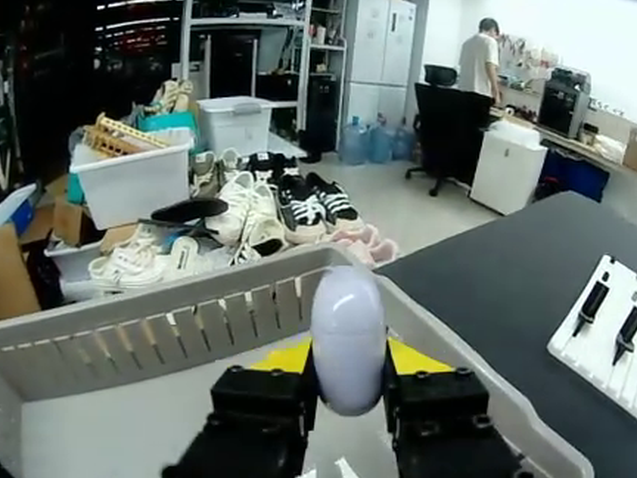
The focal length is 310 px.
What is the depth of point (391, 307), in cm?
19.5
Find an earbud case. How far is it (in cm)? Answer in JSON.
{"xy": [348, 337], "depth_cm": 9.4}
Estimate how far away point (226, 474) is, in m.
0.047
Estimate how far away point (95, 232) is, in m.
1.073
